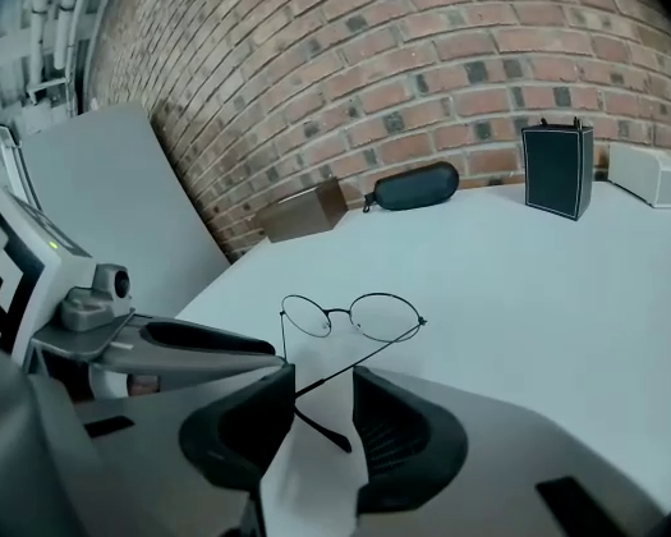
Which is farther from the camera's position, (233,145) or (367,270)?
(233,145)

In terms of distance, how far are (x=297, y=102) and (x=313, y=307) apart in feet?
1.561

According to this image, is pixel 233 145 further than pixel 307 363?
Yes

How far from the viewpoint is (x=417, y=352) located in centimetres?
14.2

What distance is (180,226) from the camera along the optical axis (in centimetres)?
60.0

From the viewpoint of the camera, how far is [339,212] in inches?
18.25

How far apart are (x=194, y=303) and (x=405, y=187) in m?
0.530

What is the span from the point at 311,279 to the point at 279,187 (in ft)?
1.284

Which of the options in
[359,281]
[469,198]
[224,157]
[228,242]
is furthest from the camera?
[228,242]

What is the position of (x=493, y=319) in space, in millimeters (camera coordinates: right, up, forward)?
(132, -41, 134)

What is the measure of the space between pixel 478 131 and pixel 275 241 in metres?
0.540

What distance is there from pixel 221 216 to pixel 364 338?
31.59 inches

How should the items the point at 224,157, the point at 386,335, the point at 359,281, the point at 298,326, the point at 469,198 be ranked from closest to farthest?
1. the point at 386,335
2. the point at 298,326
3. the point at 359,281
4. the point at 469,198
5. the point at 224,157

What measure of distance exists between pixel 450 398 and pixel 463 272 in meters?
0.127

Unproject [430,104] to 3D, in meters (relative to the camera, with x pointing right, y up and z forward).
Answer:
(0.192, 0.326, 0.299)

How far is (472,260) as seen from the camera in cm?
19.6

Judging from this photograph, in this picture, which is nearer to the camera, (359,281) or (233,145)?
(359,281)

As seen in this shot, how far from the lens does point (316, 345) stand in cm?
18.6

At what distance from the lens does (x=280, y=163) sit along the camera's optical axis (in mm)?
496

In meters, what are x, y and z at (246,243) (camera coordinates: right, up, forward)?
(-0.382, 0.108, 0.772)

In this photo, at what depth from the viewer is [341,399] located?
133 millimetres

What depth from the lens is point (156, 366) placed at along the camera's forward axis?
56 mm

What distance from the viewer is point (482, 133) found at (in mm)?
293
